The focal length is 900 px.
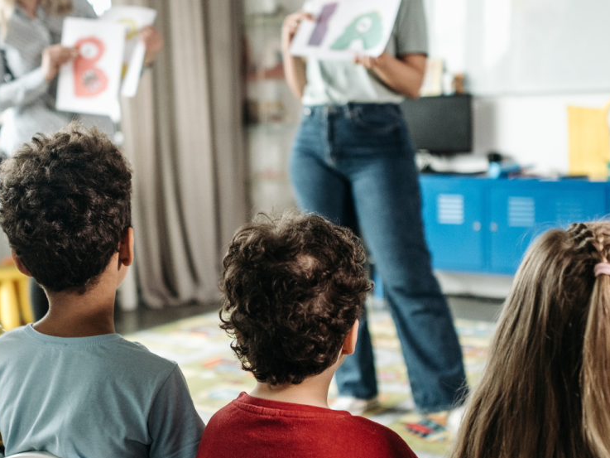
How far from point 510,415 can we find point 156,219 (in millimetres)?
3492

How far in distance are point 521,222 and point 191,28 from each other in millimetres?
1809

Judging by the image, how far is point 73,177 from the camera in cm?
112

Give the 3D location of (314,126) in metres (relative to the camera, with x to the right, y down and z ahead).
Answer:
(0.02, -0.28, 2.41)

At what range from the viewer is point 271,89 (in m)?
4.77

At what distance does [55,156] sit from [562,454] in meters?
0.69

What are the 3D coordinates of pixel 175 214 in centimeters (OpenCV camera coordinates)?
(-62, -7, 425)

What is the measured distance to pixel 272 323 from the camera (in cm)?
95

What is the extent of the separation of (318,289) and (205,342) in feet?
8.60

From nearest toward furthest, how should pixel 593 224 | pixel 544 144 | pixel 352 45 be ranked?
pixel 593 224 → pixel 352 45 → pixel 544 144

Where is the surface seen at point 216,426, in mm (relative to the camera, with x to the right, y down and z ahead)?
(-95, 212, 959)

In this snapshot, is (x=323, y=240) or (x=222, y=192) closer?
(x=323, y=240)

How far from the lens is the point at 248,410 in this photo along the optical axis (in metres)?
0.94

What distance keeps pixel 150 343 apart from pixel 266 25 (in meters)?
2.05

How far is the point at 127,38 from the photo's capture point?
2.74 metres

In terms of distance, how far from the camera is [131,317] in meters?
4.02

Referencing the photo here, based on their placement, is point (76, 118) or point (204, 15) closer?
point (76, 118)

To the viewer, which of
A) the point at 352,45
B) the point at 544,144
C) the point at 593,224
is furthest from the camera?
the point at 544,144

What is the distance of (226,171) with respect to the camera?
455 cm

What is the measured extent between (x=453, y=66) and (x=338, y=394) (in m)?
2.37

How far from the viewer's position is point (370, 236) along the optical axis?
240 cm

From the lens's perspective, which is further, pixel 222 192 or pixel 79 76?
pixel 222 192

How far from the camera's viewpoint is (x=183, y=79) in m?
4.30
